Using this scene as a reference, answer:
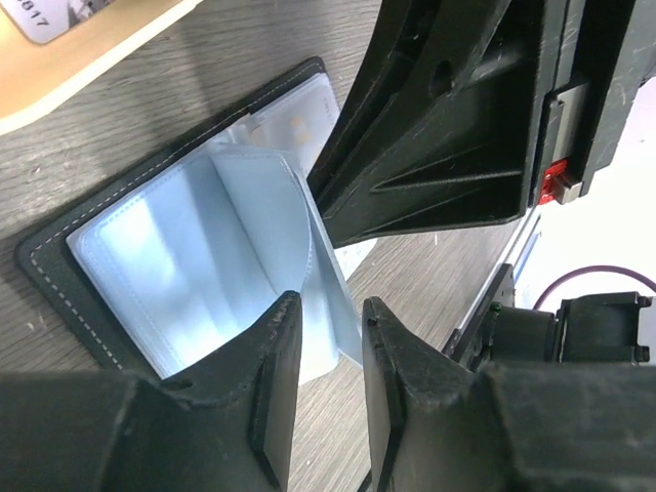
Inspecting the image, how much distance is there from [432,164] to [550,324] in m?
0.334

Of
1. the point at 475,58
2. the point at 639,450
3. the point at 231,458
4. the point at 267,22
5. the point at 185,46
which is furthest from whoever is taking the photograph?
the point at 267,22

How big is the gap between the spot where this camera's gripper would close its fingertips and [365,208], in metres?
0.034

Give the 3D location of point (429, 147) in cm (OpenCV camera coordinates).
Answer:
(3.2, -3.1, 13.8)

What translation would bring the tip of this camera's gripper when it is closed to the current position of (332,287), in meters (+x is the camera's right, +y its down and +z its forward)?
(0.001, -0.005, -0.007)

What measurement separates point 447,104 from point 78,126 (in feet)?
0.340

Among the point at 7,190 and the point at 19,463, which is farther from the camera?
the point at 7,190

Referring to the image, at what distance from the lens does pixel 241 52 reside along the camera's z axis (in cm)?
17.5

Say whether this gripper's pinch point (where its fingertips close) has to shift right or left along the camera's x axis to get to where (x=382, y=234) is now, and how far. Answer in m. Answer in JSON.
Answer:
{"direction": "right", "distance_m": 0.020}

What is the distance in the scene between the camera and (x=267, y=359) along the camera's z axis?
88 mm

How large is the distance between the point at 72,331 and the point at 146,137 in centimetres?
6.4

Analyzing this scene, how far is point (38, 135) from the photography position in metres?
0.119

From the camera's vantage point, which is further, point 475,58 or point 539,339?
point 539,339

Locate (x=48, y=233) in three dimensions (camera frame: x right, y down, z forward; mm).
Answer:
(-74, -3, 118)

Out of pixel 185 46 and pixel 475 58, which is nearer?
pixel 475 58

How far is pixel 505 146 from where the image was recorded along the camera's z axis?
13.9cm

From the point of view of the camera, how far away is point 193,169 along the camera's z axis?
5.94 inches

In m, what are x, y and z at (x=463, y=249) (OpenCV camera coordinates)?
(0.124, 0.003, 0.402)

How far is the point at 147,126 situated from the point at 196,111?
21 millimetres

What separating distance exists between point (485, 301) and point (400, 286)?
0.625ft

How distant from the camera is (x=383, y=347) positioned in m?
0.094

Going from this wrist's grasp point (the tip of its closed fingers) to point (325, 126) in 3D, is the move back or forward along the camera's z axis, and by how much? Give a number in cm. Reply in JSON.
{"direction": "forward", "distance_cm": 5.1}

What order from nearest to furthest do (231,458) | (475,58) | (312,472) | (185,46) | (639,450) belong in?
(639,450)
(231,458)
(475,58)
(185,46)
(312,472)

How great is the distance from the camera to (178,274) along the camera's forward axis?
0.484ft

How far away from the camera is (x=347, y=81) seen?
237 millimetres

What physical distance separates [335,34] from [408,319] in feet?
0.629

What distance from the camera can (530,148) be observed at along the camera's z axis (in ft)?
0.421
